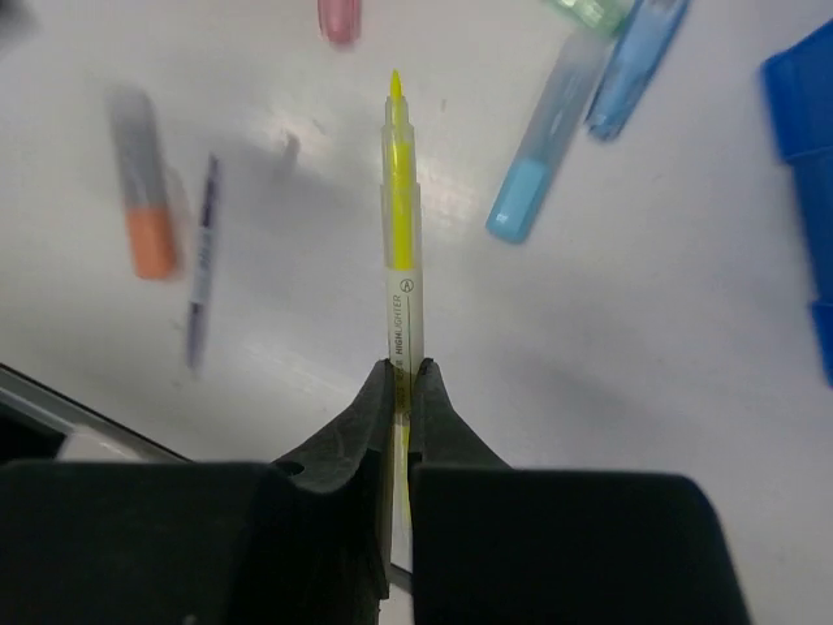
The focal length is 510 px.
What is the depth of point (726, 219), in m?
0.282
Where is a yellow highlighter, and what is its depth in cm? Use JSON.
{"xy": [400, 189], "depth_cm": 12.8}
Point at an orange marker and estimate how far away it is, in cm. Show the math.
Pixel: (134, 120)
Opposite edges: (127, 89), (158, 278)
Size in pixels = √((158 − 127)² + (278 − 89)²) = 192 px
Actual size ≈ 11.8 cm
Depth = focal length × actual size / size in pixels = 510 × 11.8 / 192 = 31.3 cm
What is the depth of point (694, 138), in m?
0.279
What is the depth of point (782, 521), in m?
0.299
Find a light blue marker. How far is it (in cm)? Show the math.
Pixel: (570, 83)
Opposite edges: (503, 240), (591, 35)
Size in pixels = √((591 − 503)² + (240 − 35)²) = 223 px
Actual size ≈ 12.1 cm
Depth = focal length × actual size / size in pixels = 510 × 12.1 / 223 = 27.7 cm
